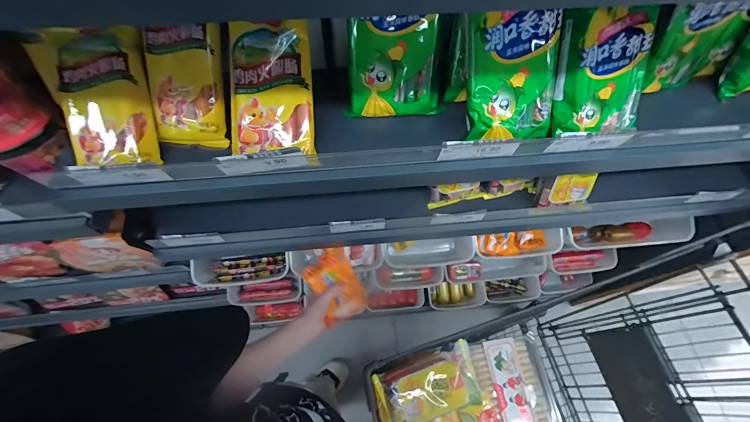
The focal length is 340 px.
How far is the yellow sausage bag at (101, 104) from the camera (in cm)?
38.0
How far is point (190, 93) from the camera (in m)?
0.390
